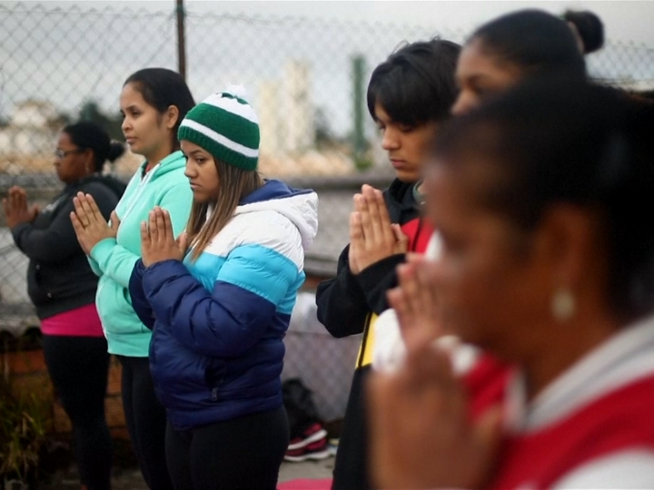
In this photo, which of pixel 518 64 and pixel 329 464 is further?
pixel 329 464

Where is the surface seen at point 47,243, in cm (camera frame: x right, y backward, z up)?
(-119, -373, 1)

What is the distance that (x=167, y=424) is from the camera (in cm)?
270

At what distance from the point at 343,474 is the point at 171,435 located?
1054mm

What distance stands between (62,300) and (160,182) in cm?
89

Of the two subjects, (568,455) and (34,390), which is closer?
(568,455)

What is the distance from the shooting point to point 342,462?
1.78 m

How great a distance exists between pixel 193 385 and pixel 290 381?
2.41m

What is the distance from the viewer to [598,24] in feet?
8.76

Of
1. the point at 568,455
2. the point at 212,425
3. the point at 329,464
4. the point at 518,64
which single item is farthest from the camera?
the point at 329,464

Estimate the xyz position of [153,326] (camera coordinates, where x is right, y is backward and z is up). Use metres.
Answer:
(-0.57, -2.85, -0.27)

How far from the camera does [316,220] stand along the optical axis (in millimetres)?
2747

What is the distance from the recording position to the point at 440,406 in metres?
0.83

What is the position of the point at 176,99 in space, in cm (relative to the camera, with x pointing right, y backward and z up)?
(-59, -341, 57)

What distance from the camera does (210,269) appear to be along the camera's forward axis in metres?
2.55

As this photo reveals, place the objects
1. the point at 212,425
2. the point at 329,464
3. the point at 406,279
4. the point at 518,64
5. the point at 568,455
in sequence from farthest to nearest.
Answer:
1. the point at 329,464
2. the point at 212,425
3. the point at 518,64
4. the point at 406,279
5. the point at 568,455

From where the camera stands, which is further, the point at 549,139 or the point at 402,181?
the point at 402,181

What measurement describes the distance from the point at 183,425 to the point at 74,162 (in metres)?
1.91

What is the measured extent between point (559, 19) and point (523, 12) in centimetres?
6

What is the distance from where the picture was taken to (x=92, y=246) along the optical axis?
10.3 feet

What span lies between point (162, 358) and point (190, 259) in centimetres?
31

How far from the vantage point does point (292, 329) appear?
16.5 feet

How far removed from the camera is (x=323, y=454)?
4.79 metres
